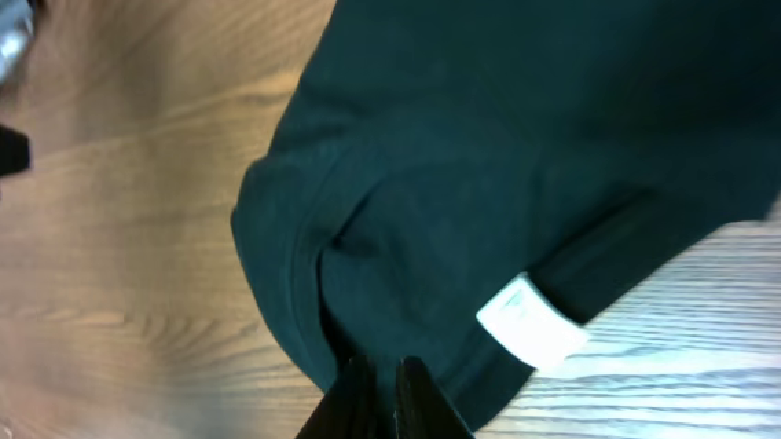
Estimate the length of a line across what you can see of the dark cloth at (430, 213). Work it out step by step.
Physical size ~ 23.7 cm
Opposite edges: (234, 213), (765, 213)
Apparent size = 765 - 234 = 531 px
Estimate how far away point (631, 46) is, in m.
0.164
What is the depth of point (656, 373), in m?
0.199
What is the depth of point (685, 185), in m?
0.163
